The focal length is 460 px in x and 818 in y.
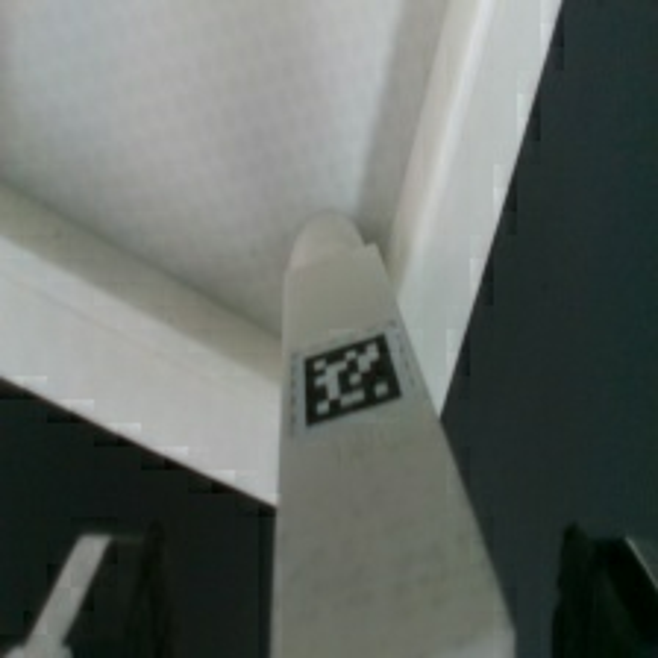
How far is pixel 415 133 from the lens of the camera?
0.18 m

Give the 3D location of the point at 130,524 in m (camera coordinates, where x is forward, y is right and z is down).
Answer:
(0.200, -0.087, 0.048)

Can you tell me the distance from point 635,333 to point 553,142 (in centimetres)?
7.0

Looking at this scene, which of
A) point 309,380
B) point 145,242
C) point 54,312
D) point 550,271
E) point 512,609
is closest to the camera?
point 309,380

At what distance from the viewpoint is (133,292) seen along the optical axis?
0.16m

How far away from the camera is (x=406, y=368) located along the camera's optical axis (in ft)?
0.34

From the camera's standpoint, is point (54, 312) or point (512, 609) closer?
point (54, 312)

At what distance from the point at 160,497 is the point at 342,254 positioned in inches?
4.16

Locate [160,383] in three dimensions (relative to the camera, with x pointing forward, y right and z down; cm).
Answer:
(16.1, -6.0, 1.2)

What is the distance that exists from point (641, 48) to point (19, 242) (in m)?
0.23

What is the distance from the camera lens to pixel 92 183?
169mm

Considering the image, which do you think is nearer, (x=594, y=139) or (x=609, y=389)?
(x=594, y=139)

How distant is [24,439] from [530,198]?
21.3cm

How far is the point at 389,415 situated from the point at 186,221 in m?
0.11

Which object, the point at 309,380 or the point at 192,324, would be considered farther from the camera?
the point at 192,324

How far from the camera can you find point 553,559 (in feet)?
0.77

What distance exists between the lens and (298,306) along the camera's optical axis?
0.439ft

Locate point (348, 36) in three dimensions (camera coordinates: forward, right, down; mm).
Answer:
(168, 5, -59)

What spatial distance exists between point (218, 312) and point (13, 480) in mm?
95

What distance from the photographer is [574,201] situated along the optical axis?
19.5cm

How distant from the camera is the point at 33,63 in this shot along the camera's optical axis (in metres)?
0.16

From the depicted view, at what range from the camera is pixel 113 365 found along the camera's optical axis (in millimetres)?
157

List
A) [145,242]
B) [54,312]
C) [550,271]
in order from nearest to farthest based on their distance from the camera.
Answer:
[54,312] → [145,242] → [550,271]
